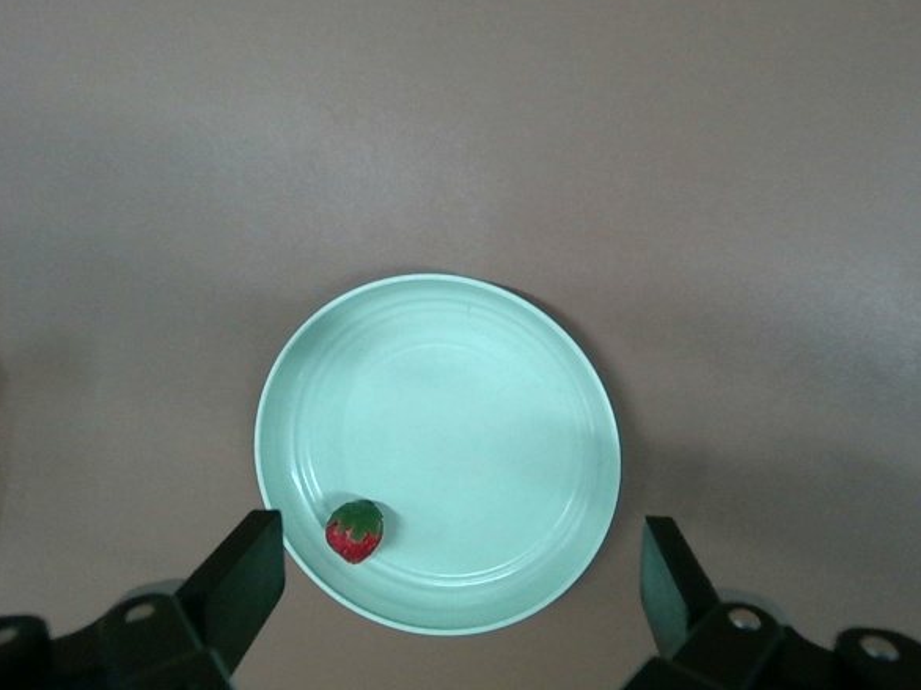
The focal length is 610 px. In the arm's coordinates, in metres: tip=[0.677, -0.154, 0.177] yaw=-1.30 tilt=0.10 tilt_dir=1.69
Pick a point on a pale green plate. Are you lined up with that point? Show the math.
Pale green plate: at (464, 407)
Going straight down, the gripper lands at: (514, 409)
Offset right in the picture ≈ -0.029 m
Offset up in the picture ≈ 0.001 m
Picture right, in the arm's axes = (cos(yaw), sin(yaw)) = (cos(-1.30), sin(-1.30)) = (0.267, -0.964)
Picture up, in the arm's axes = (-sin(yaw), cos(yaw)) = (0.964, 0.267)
Move = offset right × picture right + offset up × picture up = -0.029 × (0.267, -0.964) + 0.001 × (0.964, 0.267) = (-0.007, 0.028) m
Goal = tip + move = (0.677, -0.154) + (-0.007, 0.028) = (0.670, -0.126) m
Length of the move = √((-0.007)² + 0.028²) = 0.029 m
Lined up (within 0.02 m)? 0.029 ≥ 0.02, so no
